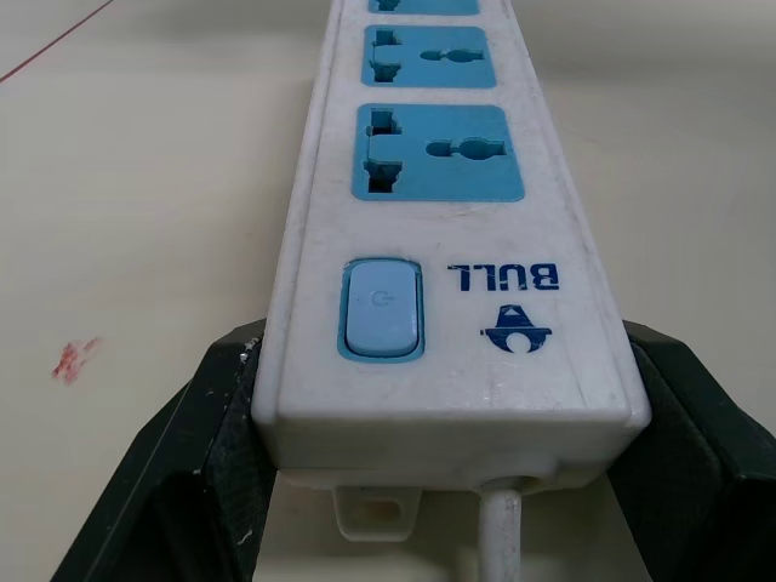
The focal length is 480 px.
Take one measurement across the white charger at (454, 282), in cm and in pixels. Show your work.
Real size ≈ 5.6 cm
Opposite edges: (281, 249), (618, 314)
Size in pixels = √((618 − 281)² + (314 − 249)²) = 343 px
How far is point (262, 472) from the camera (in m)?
0.072
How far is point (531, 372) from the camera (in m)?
0.068
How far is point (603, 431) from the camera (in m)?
0.067
